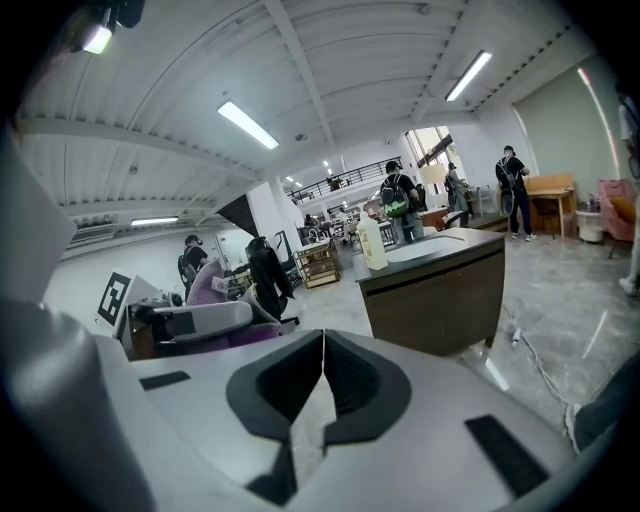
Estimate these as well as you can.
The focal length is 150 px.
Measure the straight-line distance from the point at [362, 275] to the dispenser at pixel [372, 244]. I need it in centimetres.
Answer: 15.1cm.
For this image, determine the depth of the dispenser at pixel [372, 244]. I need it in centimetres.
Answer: 65.8cm.
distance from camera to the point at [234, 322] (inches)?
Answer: 4.8in.
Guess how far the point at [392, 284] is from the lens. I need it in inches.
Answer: 24.6in.
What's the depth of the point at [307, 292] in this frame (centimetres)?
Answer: 287.5cm.
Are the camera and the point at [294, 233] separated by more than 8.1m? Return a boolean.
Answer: False
